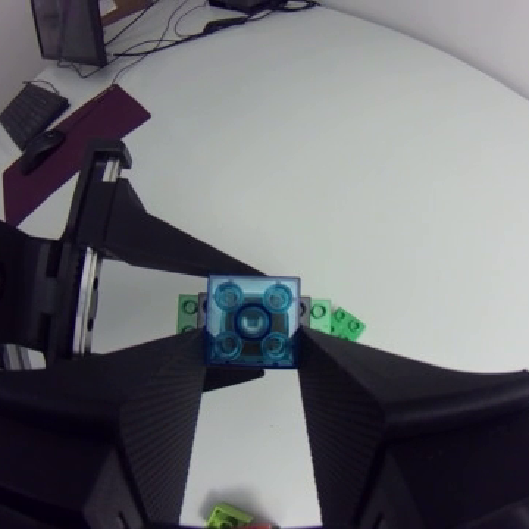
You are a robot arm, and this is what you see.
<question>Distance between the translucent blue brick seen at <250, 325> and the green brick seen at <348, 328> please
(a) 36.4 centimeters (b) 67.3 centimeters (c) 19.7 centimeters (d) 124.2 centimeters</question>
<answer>c</answer>
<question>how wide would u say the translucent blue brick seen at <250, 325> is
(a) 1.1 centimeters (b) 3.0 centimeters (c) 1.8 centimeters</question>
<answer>b</answer>
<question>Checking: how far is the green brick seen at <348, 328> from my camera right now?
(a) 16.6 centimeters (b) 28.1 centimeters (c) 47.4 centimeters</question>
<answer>b</answer>
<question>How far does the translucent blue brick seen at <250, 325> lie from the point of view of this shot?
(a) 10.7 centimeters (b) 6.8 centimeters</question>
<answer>a</answer>
